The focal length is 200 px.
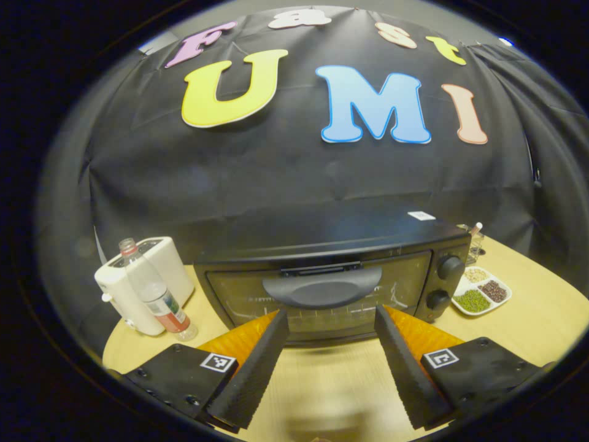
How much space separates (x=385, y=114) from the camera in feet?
1.529

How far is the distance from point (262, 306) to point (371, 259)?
0.145 m

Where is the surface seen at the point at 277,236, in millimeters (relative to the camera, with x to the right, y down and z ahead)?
(-23, 23, 259)

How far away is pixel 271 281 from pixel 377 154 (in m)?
0.496

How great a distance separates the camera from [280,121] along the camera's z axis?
1.590 feet

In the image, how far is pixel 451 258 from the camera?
18.6cm

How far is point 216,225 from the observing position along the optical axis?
22.73 inches

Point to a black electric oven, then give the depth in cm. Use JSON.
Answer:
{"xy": [325, 270], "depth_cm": 19.7}

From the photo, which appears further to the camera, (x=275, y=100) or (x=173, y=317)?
(x=275, y=100)

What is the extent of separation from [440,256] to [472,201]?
585mm

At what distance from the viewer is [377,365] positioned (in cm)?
19.4

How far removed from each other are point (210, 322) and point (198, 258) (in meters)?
0.247

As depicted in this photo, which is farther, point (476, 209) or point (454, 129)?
point (476, 209)

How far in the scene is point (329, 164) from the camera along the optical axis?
1.713ft

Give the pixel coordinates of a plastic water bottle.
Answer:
(156,291)

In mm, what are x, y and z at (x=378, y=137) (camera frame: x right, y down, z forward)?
(235, -280, 488)

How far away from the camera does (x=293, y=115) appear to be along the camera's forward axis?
1.574 ft

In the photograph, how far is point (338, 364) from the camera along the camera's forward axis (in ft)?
0.704

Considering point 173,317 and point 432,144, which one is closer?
point 173,317
